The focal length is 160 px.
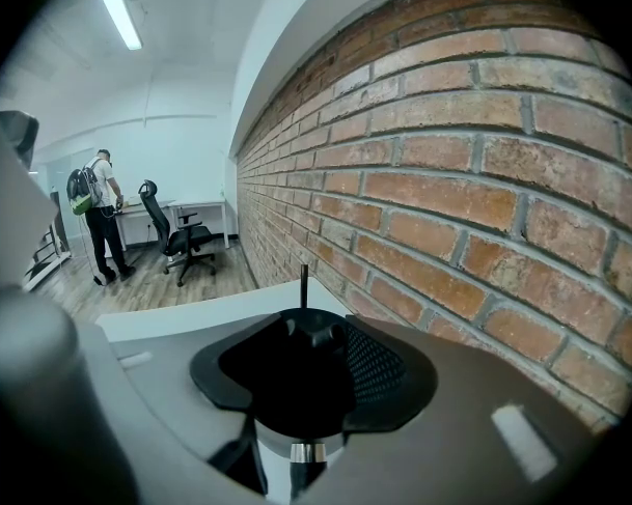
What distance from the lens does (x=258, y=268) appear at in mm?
1225

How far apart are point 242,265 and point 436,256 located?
6.470 feet

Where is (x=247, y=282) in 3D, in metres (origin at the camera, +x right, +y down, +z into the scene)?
(-0.718, 0.322, 1.560)

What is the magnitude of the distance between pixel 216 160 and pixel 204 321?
267.8cm

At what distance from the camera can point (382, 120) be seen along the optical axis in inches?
7.73

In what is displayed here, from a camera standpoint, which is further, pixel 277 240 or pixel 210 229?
pixel 210 229

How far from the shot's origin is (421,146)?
0.528 feet

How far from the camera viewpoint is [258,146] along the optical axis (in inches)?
33.47

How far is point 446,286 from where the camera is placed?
169 millimetres

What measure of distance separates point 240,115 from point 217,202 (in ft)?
5.084

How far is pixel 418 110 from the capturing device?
0.145 meters

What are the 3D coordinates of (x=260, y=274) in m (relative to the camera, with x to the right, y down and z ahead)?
(-0.432, 0.175, 1.192)

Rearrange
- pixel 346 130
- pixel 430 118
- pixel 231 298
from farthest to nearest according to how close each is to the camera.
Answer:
1. pixel 231 298
2. pixel 346 130
3. pixel 430 118

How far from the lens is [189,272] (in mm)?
1552

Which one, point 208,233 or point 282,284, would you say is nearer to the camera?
point 282,284

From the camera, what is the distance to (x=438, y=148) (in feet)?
0.471

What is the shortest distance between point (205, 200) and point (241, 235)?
0.752 m

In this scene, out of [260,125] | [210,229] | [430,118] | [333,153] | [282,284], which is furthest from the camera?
[210,229]

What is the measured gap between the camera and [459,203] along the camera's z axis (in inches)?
5.57

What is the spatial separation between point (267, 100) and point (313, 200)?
62.8 centimetres

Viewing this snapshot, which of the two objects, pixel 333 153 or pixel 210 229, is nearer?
pixel 333 153

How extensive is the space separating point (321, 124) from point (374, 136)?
18.8 cm

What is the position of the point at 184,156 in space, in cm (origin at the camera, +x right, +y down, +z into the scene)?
(-199.2, -141.8, 167.4)
